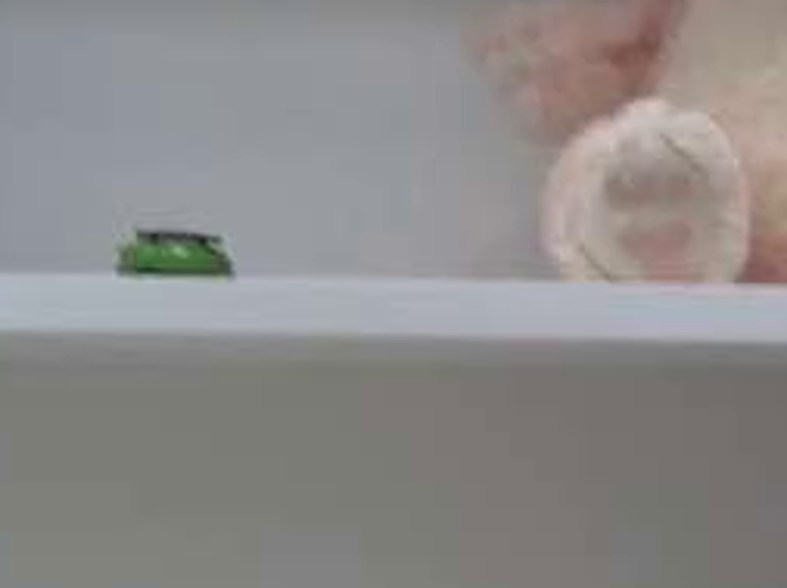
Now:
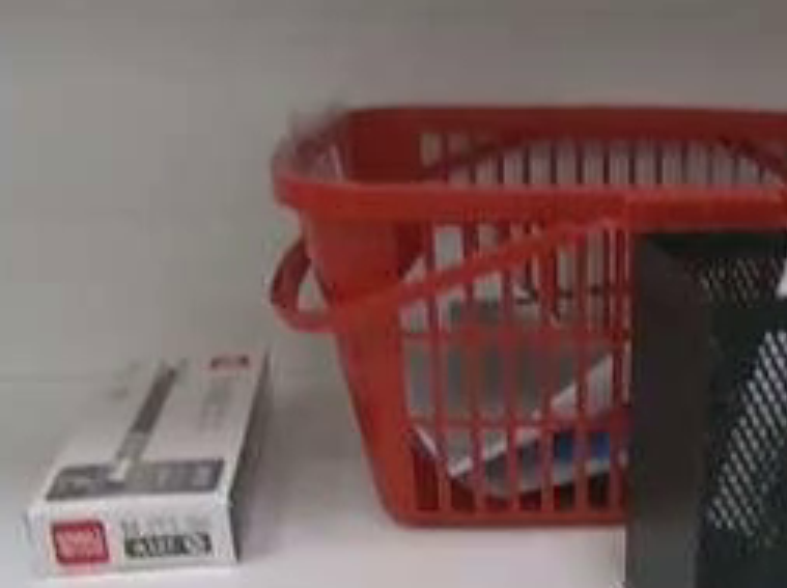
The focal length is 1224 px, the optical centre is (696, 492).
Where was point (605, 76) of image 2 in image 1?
out of view
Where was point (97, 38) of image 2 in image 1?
out of view
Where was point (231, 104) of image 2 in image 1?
out of view
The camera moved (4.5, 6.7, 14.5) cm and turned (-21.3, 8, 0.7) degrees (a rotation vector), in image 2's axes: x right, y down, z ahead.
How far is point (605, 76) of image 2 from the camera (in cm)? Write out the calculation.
In image 1: out of view, so can't triangulate
Depth by eye: about 50.1 cm
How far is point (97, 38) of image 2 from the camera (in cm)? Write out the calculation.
In image 1: out of view, so can't triangulate
Depth by eye: about 46.7 cm
